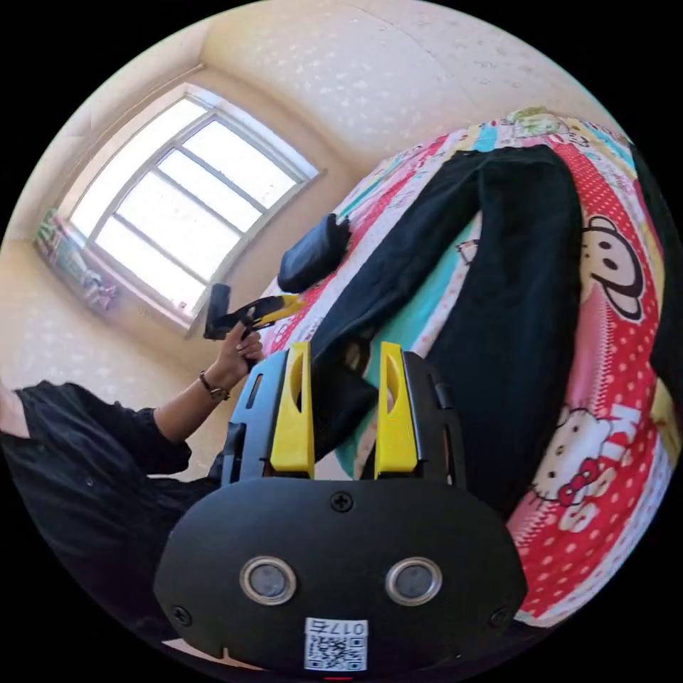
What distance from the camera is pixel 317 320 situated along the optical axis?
0.527m

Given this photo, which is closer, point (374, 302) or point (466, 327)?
point (466, 327)

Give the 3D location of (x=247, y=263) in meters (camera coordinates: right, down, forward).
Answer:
(-0.879, -0.795, 1.610)

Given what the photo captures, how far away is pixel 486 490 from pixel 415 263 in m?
0.395

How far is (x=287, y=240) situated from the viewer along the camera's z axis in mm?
1678

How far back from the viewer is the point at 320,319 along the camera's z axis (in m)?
0.519

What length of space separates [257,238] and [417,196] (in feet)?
5.088

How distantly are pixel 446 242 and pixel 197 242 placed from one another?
2.183m

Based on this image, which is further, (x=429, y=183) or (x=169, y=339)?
(x=169, y=339)

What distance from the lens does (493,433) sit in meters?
0.163

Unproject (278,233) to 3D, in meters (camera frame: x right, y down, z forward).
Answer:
(-0.611, -1.094, 1.624)

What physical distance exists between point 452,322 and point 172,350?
2.178m

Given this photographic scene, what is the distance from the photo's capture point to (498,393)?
179 millimetres

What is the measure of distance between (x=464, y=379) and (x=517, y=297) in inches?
5.59

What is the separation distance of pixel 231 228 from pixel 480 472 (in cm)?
234.8

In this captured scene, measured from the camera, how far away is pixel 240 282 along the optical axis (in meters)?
1.636

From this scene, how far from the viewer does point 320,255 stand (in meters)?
0.653

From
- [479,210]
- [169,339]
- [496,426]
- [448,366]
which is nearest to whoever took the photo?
[496,426]

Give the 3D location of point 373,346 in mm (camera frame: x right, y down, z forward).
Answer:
(50, -7, 343)

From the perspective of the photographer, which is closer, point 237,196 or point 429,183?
point 429,183

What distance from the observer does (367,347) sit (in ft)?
1.150

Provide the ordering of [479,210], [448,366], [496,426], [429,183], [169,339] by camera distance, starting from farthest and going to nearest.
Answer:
1. [169,339]
2. [429,183]
3. [479,210]
4. [448,366]
5. [496,426]

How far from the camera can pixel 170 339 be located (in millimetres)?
1463
